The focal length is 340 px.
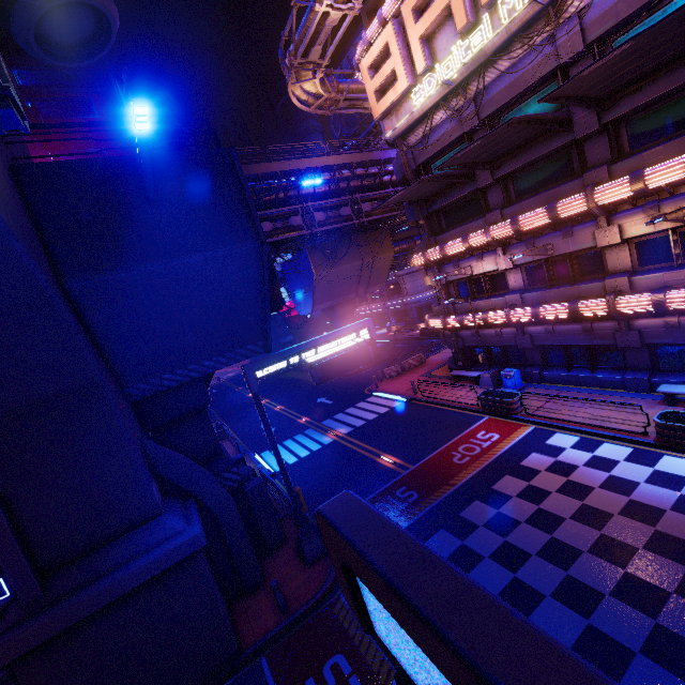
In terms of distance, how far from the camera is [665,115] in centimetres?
1276

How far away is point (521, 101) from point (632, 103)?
492 cm

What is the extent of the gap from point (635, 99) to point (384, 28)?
521 inches

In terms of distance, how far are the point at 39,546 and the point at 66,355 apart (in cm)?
438

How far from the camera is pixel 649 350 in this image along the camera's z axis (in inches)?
610

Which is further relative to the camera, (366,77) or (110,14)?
(366,77)

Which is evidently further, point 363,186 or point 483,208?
point 363,186

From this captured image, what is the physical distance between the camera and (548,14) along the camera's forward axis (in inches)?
543

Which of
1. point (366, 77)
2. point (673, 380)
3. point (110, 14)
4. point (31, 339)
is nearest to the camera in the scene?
point (31, 339)

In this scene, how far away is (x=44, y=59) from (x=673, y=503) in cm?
2140

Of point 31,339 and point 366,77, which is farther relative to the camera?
point 366,77

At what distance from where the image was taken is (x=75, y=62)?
9688 mm

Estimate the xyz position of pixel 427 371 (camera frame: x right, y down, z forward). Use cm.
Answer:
(713, 247, 2870)

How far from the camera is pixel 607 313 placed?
50.2ft

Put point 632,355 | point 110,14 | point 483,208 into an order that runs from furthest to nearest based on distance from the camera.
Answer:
point 483,208, point 632,355, point 110,14

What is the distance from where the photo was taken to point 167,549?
27.5ft

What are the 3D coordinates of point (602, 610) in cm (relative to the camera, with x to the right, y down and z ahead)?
(600, 620, 791)

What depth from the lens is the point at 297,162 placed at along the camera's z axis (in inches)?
1035

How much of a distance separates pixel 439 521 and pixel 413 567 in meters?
12.2

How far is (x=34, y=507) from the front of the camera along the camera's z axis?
7770mm

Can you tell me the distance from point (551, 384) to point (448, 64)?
1764cm

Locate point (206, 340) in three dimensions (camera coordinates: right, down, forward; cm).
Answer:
(-454, -5, 1139)

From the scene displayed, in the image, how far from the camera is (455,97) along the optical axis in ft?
59.7
